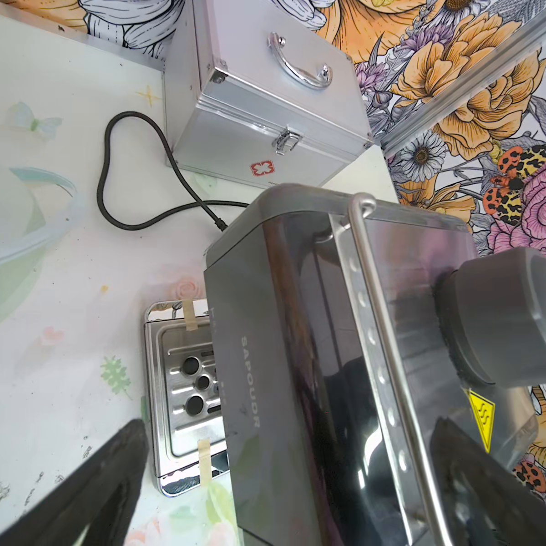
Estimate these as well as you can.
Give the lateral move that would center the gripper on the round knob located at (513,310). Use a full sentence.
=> The left/right displacement of the round knob located at (513,310) relative to the tool tip is 11.0 centimeters to the right.
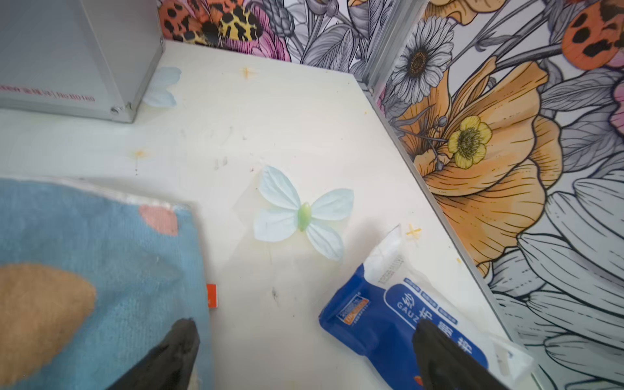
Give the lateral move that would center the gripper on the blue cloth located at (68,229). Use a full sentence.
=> The left/right displacement of the blue cloth located at (68,229) relative to the tool tip is 15.1 centimeters to the left.
